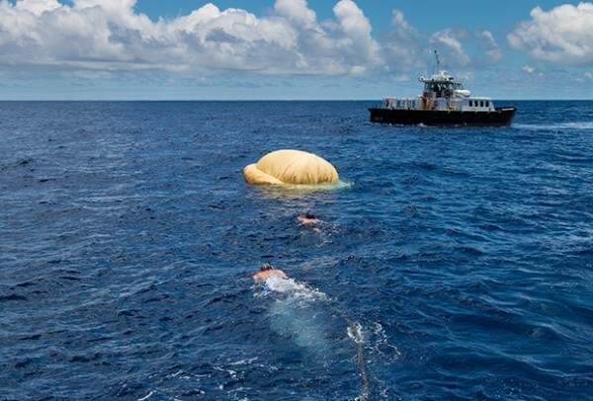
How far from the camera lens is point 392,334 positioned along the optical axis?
1352 centimetres

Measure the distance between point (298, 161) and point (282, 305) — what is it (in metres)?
16.1

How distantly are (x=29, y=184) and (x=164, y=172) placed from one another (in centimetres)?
932

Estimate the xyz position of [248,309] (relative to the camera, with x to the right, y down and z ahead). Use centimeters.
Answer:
(-139, 317, 1499)

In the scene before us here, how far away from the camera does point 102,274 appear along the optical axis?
1788cm

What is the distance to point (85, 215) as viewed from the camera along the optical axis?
1016 inches

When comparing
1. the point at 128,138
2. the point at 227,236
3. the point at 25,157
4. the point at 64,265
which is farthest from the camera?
the point at 128,138

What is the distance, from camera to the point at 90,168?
135 feet

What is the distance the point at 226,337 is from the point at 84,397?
12.5ft

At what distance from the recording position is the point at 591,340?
13219 millimetres

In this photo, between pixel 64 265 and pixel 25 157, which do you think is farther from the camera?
pixel 25 157

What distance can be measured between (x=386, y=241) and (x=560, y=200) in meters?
13.6

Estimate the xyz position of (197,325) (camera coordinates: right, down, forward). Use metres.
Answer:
(-2.72, 3.42, 14.12)

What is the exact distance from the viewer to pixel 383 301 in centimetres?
1560

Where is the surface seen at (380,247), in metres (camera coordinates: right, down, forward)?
(3.38, 1.90, 20.88)

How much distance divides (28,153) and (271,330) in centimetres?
4689

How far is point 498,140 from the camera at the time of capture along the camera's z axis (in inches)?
2420

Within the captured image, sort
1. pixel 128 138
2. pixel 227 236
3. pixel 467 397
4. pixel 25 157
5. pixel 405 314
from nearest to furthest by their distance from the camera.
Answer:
1. pixel 467 397
2. pixel 405 314
3. pixel 227 236
4. pixel 25 157
5. pixel 128 138

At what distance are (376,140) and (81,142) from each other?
35548mm

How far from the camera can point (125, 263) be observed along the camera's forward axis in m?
18.9

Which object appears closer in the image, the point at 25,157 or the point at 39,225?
the point at 39,225

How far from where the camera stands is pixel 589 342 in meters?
13.1

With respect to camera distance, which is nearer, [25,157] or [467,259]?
[467,259]
